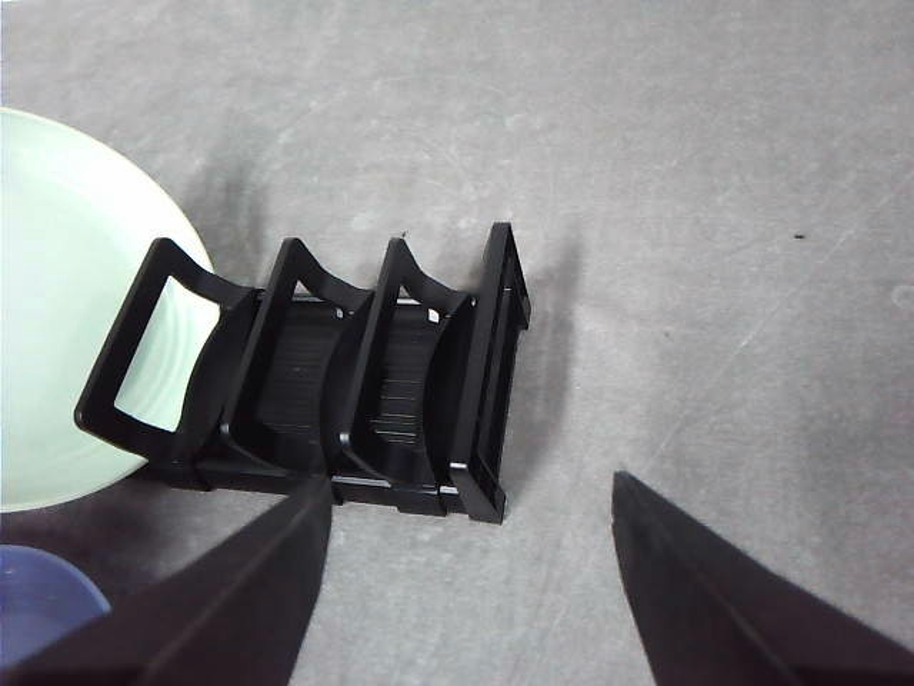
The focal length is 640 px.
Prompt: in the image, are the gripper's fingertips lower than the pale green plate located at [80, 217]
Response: Yes.

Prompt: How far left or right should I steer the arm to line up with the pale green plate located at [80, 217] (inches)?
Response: Left: 8.6 in.

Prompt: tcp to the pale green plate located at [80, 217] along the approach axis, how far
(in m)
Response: 0.259 m.

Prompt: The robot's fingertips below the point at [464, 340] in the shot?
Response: Yes.

